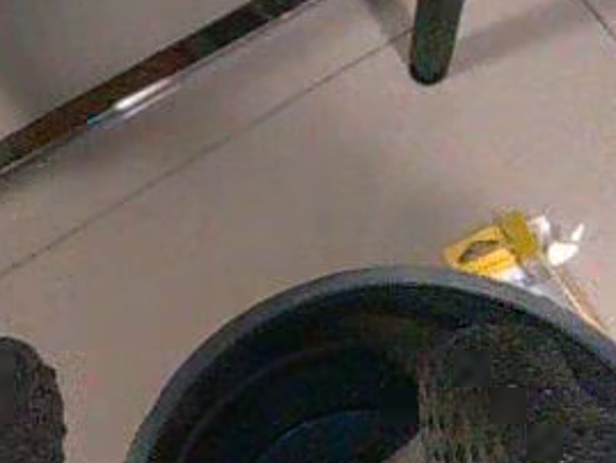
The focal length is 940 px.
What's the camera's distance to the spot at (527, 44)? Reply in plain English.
It's 78.9 cm away.
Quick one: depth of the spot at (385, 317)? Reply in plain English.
That's 49.5 cm.
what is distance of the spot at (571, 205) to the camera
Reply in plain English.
Estimated at 74.7 cm.
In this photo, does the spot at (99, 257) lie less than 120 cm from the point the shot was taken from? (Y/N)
Y
